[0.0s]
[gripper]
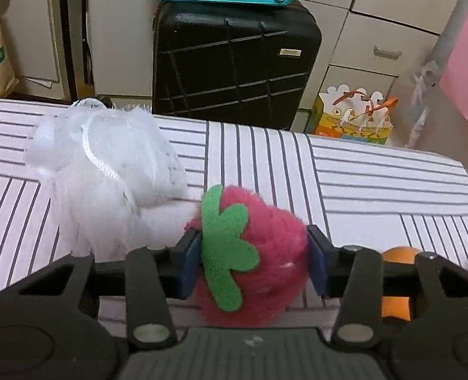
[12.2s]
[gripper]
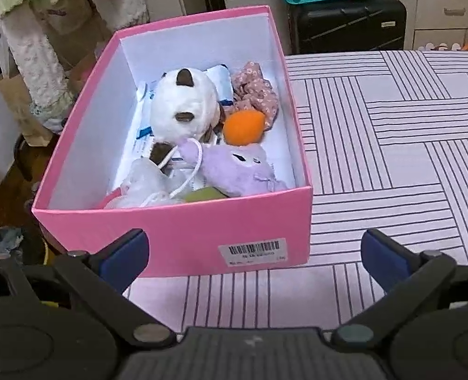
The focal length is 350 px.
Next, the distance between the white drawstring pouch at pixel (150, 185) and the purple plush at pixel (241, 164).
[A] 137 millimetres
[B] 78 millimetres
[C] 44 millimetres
B
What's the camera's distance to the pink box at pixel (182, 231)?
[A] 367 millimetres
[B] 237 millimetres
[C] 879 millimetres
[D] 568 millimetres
B
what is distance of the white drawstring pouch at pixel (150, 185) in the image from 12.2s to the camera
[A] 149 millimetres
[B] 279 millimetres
B
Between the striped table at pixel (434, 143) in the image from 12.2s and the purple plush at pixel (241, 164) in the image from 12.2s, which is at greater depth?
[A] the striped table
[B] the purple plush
A
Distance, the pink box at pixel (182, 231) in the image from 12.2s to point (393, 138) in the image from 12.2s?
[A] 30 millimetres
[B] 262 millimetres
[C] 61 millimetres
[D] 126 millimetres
B
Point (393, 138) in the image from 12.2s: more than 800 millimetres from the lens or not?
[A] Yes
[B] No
B
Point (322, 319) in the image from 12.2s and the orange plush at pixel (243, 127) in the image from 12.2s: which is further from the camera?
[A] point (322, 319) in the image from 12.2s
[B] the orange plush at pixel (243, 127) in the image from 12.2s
B
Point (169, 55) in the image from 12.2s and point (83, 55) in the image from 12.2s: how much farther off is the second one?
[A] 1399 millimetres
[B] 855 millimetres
B
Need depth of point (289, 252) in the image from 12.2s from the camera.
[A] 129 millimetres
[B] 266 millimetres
B
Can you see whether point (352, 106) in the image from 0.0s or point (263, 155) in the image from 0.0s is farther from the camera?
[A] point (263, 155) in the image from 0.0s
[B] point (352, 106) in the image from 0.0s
B
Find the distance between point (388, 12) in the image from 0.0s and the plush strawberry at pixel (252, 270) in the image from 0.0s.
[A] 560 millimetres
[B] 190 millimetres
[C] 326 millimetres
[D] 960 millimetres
D
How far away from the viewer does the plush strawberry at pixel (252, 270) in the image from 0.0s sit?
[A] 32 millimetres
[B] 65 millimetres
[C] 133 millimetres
C
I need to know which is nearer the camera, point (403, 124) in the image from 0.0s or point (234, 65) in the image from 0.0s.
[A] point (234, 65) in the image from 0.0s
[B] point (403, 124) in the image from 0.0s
A
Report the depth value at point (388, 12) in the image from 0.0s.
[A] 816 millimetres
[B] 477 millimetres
A
